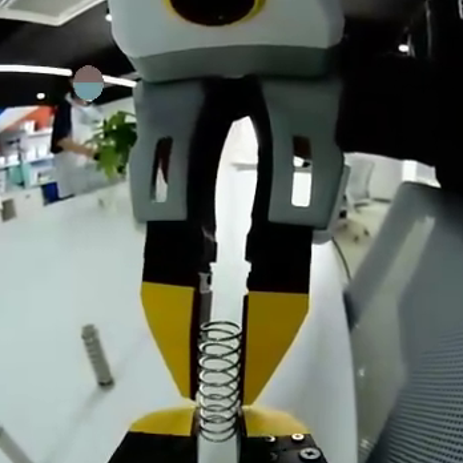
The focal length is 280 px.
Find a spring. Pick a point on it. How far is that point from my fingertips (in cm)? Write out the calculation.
Where the fingertips would meet: pixel (232, 406), depth ≈ 11.6 cm
Spring: pixel (218, 377), depth ≈ 10.1 cm
Forward = object depth - fingertip depth = 10.1 - 11.6 = -1.5 cm
Right of the fingertips ≈ -0.6 cm
Down from the fingertips ≈ -2.0 cm
Total distance = √(forward² + right² + down²) = √((-1.5)² + (-0.6)² + (-2.0)²) = 2.6 cm
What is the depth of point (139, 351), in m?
0.250
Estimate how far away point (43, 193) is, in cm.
286.0
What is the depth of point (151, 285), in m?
0.096
